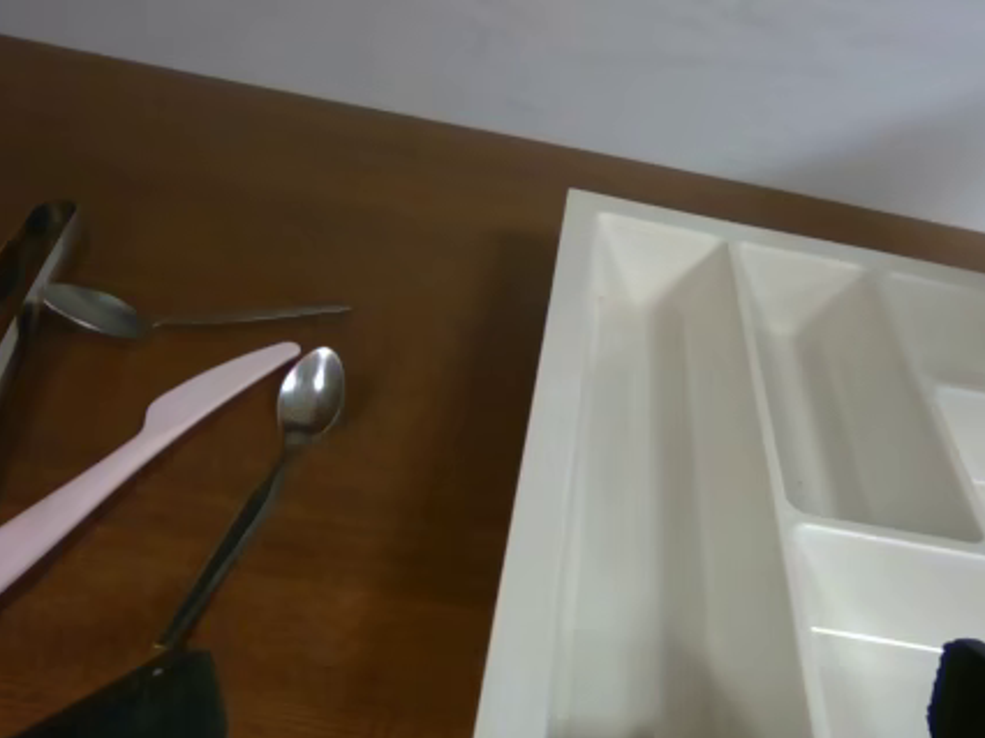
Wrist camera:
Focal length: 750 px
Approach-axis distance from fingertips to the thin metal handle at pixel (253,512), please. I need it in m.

About 0.163 m.

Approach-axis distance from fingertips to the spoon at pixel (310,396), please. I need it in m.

About 0.209 m.

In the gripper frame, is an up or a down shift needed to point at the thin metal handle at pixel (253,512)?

Move the gripper down.

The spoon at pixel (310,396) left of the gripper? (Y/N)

Y.

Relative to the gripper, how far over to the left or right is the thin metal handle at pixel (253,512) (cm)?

Roughly 12.2 cm left.

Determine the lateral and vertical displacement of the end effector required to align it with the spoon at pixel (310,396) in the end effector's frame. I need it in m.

Move 0.111 m left and 0.055 m down.

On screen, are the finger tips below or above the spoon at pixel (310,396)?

In the photo, the finger tips are below the spoon at pixel (310,396).

